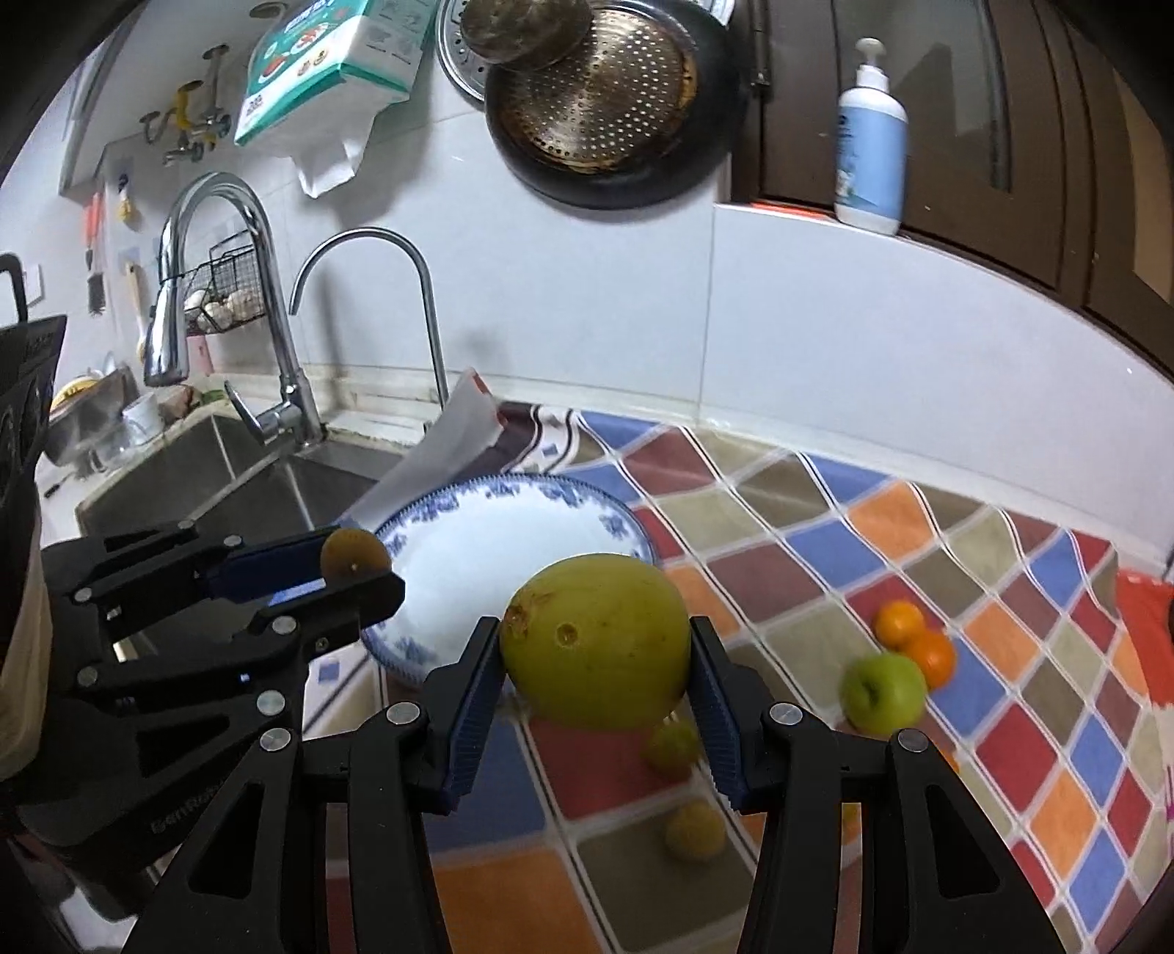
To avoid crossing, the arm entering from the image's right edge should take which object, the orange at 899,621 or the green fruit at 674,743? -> the orange
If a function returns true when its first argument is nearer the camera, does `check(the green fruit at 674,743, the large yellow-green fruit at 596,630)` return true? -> no
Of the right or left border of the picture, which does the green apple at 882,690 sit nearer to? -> right
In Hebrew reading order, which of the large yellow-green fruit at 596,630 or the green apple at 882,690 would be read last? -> the large yellow-green fruit
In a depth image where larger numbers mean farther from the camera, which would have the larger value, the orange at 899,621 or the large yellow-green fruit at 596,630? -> the orange
